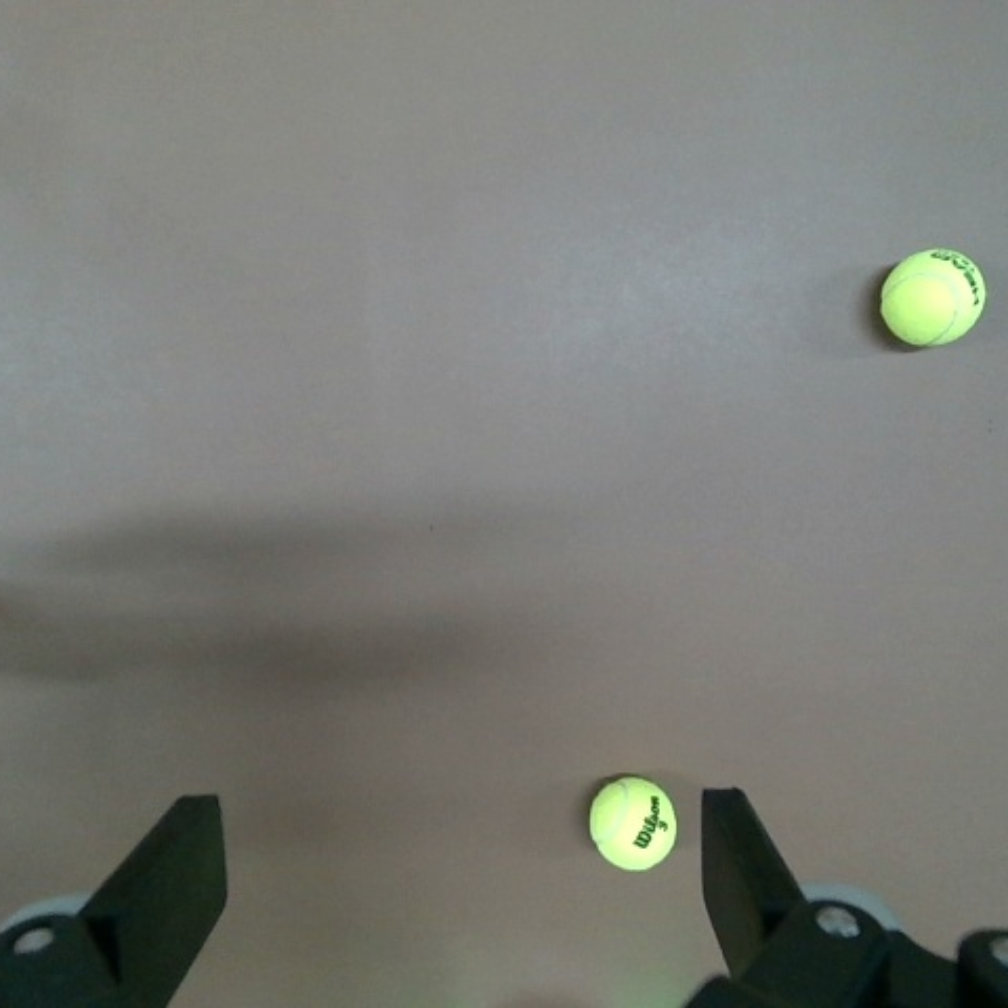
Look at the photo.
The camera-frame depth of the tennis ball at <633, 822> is 62cm.
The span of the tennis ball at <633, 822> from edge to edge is 7cm.
